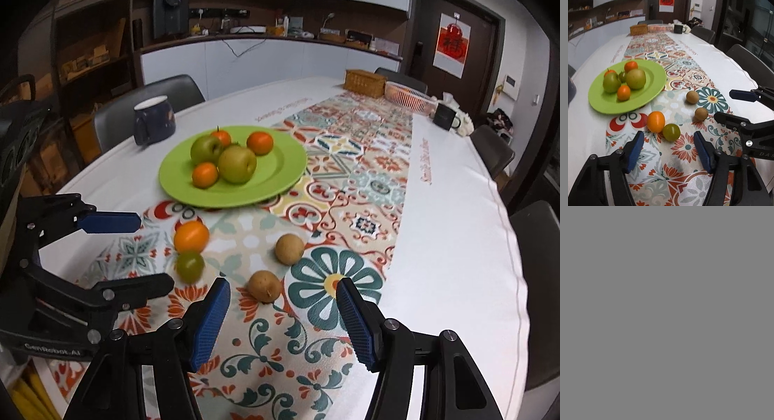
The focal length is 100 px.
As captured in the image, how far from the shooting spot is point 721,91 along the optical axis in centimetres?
25.3

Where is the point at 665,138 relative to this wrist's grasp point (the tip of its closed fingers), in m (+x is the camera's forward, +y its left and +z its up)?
(0.021, 0.006, -0.016)

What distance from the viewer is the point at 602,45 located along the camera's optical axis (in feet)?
1.930

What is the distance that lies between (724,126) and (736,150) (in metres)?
0.061

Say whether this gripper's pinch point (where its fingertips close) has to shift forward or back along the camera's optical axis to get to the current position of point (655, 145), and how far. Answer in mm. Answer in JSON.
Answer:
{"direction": "forward", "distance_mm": 22}

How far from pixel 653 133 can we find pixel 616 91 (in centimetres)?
13.7

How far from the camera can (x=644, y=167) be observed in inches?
4.94

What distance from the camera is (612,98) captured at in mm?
202

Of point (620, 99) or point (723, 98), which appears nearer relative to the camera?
point (620, 99)

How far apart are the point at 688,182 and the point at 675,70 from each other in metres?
0.294

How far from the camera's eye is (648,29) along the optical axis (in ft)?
2.513

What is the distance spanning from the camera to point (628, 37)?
2.134 ft

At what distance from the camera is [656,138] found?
0.160 meters

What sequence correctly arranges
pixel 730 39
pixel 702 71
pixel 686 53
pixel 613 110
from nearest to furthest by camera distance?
pixel 613 110, pixel 702 71, pixel 686 53, pixel 730 39

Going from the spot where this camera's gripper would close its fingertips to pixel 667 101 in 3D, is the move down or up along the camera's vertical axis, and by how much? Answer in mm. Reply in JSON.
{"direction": "up", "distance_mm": 44}

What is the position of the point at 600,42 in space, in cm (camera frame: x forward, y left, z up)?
(117.0, 127.5, 113.5)

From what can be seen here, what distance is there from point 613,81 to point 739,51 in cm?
64.1

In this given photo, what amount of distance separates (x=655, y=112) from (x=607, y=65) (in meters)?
0.338

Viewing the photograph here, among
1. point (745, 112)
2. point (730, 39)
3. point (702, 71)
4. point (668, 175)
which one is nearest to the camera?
point (668, 175)

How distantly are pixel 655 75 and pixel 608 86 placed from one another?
0.123 metres

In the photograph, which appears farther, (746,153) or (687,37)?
(687,37)

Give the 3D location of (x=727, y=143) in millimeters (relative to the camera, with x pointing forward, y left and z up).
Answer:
(158, -113, -78)

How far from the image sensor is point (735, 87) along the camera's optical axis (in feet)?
0.912

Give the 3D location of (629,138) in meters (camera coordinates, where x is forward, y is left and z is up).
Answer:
(0.154, 0.073, -0.063)

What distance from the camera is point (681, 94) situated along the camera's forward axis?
23.0 cm

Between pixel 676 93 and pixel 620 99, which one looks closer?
pixel 620 99

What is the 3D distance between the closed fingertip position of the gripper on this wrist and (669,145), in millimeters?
39
